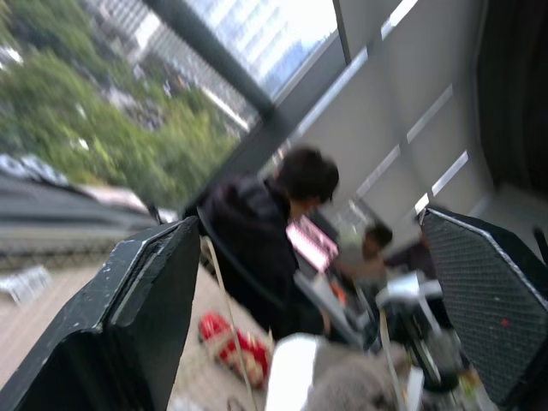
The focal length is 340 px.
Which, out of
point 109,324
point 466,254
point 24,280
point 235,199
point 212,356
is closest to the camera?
point 109,324

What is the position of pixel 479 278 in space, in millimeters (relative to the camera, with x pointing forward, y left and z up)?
(76, -46, -17)

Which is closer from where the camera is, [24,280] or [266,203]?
[24,280]

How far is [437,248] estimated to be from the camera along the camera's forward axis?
0.100 meters

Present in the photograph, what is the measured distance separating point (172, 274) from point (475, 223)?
0.240ft

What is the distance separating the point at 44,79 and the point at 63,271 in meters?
0.727

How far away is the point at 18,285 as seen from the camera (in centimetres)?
35.9

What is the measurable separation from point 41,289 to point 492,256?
44.8cm

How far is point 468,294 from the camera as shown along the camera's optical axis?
8.2 cm

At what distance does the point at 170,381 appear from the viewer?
7.5 cm

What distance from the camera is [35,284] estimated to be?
377 mm

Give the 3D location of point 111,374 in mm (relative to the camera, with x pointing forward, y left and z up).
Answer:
(60, 30, -31)

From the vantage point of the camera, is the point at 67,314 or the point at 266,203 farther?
the point at 266,203

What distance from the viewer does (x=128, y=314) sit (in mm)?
60

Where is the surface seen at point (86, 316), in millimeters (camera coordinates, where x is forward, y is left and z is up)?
(59, 34, -20)

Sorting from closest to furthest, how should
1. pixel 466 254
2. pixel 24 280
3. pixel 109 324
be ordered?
1. pixel 109 324
2. pixel 466 254
3. pixel 24 280

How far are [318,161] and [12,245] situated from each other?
81.4 cm

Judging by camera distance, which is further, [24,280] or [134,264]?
[24,280]

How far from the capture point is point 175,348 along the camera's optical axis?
78 mm

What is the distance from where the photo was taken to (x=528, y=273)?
0.064 metres

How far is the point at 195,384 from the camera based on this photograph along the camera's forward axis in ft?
1.489

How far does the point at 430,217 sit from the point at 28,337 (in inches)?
15.29

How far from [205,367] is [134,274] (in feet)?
1.582
